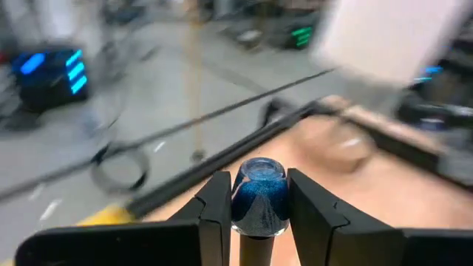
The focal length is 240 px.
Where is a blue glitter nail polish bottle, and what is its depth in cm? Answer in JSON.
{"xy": [258, 199], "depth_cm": 9.1}
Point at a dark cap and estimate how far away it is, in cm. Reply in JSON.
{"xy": [254, 250], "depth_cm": 10.4}
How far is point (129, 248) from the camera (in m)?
0.036
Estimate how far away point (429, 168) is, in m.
0.444
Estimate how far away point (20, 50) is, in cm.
158.7
